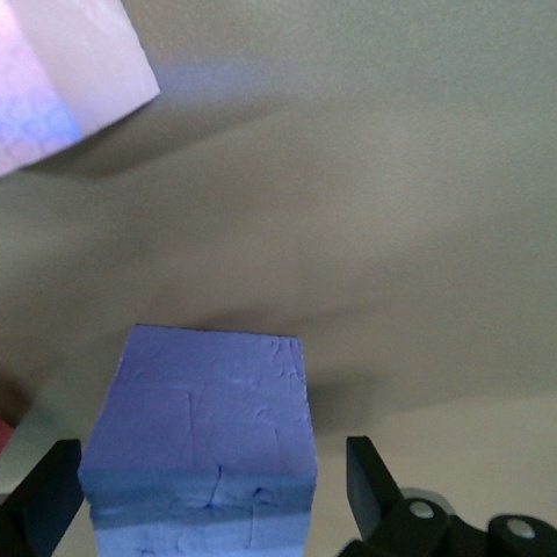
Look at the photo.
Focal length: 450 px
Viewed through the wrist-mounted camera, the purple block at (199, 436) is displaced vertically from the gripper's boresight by 2.5 centimeters up.
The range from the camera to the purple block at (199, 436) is 11.5 centimeters.
